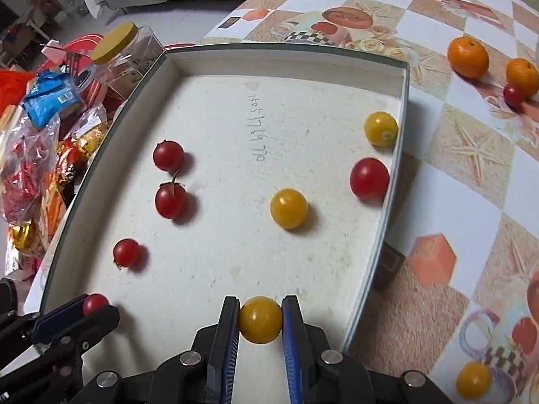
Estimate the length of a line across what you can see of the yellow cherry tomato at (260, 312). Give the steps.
Actual span ≈ 2.1 cm
Opposite edges: (260, 296), (260, 344)
Apparent span = 344 - 296 = 48 px
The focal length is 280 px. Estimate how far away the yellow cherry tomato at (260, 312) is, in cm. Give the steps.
Depth = focal length · actual span / apparent span = 280 · 2.1 / 48 = 12.2 cm
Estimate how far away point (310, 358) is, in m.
0.079
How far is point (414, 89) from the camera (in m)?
0.164
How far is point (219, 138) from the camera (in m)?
0.193
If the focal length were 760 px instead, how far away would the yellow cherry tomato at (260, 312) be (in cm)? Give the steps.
Depth = focal length · actual span / apparent span = 760 · 2.1 / 48 = 33.2 cm
